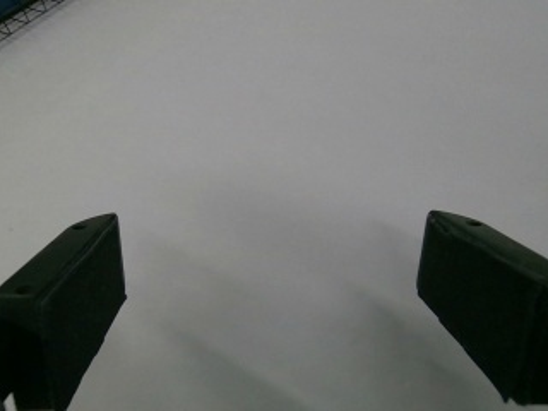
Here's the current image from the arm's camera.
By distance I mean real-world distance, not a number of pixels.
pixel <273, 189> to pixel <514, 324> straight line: 9.1 cm
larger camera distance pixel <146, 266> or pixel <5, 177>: pixel <5, 177>
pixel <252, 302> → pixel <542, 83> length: 16.3 cm
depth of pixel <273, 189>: 14.5 cm
